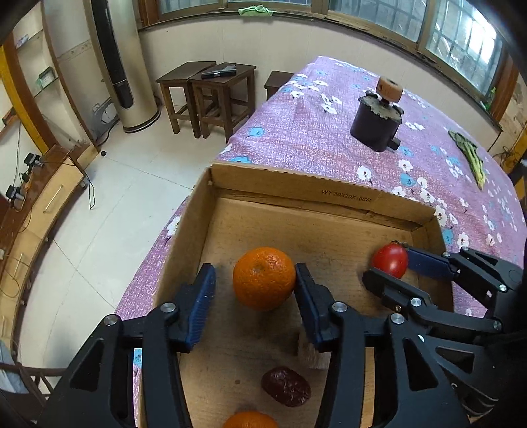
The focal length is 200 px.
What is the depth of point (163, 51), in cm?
110.6
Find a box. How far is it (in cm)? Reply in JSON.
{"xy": [330, 225], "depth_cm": 15.5}
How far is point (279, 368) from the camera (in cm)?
9.2
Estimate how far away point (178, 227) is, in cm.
10.6
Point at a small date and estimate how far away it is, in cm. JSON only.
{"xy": [282, 382], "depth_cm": 8.2}
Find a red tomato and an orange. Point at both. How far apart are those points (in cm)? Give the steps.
Red tomato: at (390, 259), depth ≈ 11.8 cm
Orange: at (264, 275), depth ≈ 10.2 cm
Offset in the image plane ≈ 9.2 cm
Depth offset = 11.8 - 10.2 = 1.6 cm
Distance = √(offset in the image plane² + depth offset²) = √(9.2² + 1.6²) = 9.3 cm
